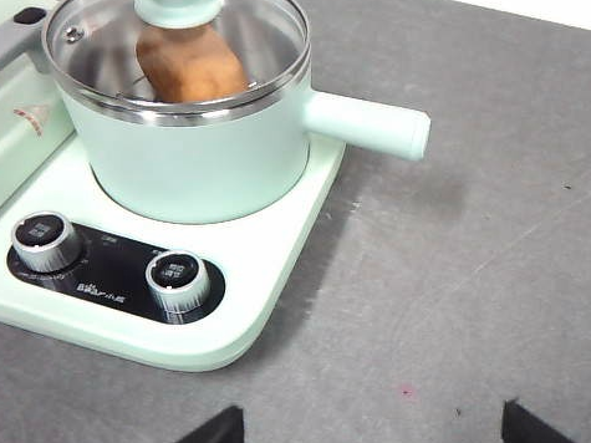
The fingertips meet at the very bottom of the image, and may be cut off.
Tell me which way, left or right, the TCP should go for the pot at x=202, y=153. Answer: The answer is left.
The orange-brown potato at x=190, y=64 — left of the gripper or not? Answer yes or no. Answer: yes
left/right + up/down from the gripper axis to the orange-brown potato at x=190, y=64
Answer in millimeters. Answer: The gripper should go 111 millimeters left and 75 millimeters up.
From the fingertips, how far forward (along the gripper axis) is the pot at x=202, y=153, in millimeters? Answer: 230 millimeters forward.
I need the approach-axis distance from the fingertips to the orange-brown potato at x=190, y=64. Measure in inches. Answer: It's 10.5 inches.
